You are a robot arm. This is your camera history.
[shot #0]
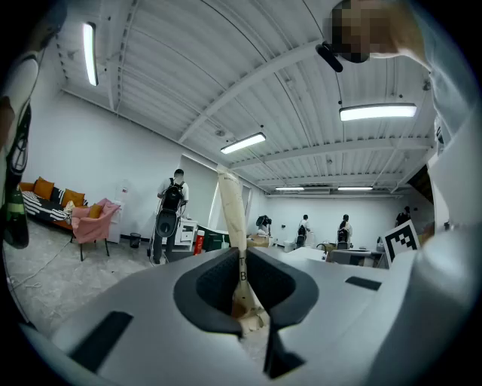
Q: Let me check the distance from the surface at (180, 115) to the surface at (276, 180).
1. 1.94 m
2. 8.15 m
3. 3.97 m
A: 3.
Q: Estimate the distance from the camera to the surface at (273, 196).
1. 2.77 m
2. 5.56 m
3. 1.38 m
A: 2.
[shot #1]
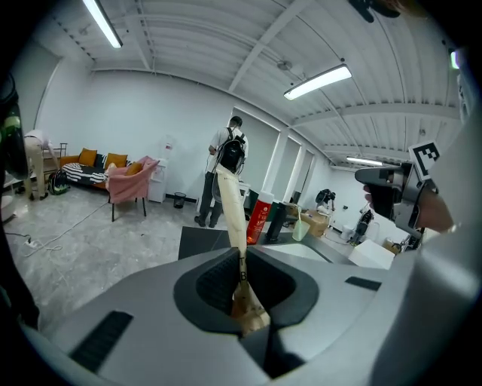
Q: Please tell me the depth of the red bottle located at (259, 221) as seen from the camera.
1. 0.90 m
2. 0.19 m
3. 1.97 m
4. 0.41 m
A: 4.
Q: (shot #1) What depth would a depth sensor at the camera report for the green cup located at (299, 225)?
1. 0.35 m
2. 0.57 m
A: 2.
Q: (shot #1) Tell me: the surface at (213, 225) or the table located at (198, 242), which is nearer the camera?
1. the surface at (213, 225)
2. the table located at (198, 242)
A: 2.
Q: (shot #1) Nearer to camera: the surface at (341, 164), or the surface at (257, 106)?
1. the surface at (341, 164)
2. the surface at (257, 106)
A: 2.
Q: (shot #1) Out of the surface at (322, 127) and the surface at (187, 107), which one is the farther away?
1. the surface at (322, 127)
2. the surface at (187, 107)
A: 1.
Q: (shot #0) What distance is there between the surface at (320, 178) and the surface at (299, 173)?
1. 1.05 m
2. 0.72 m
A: 2.
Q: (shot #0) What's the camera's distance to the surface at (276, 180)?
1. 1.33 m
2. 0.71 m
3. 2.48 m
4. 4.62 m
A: 4.
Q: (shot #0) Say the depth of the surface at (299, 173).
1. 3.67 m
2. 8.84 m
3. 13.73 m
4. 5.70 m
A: 1.
